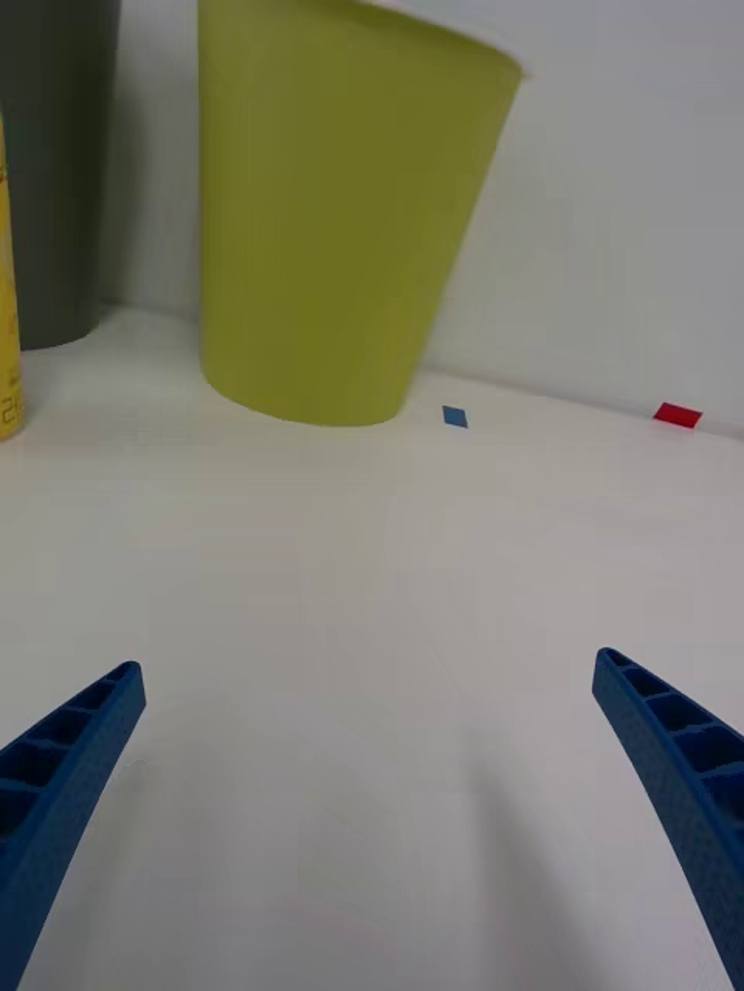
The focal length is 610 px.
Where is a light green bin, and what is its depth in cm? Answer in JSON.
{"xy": [343, 200], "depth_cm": 33.6}
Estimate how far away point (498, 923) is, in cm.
16.7
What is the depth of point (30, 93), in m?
0.332
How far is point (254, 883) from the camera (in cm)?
16.2
